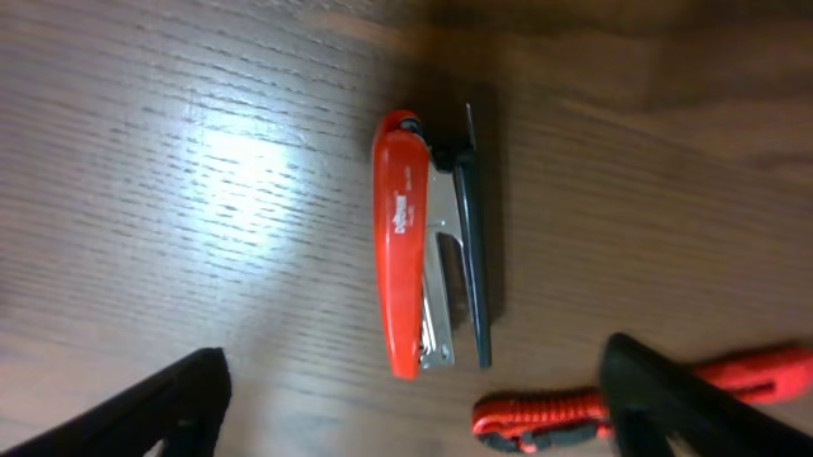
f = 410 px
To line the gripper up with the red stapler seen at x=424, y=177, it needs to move 0.006m right.
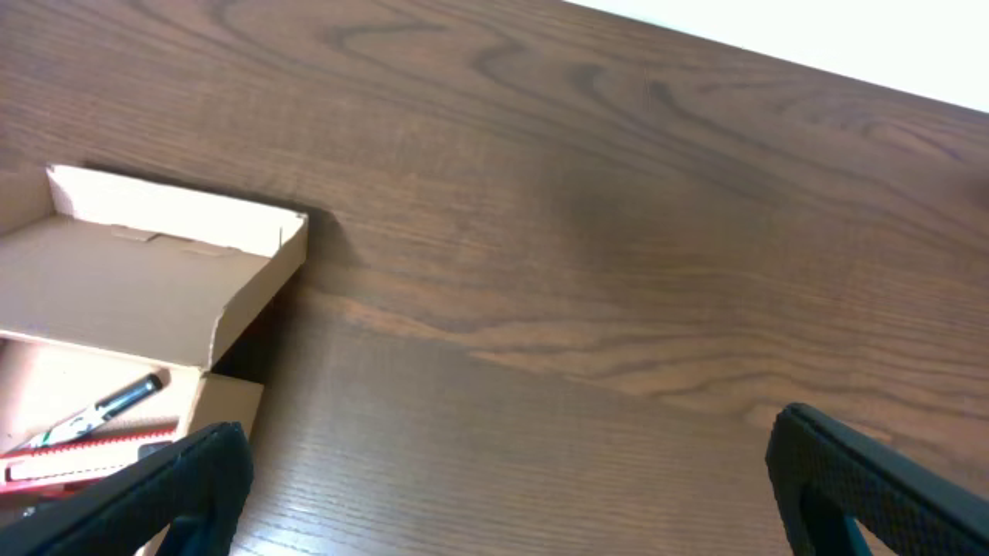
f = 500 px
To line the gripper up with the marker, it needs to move 0.262m left.
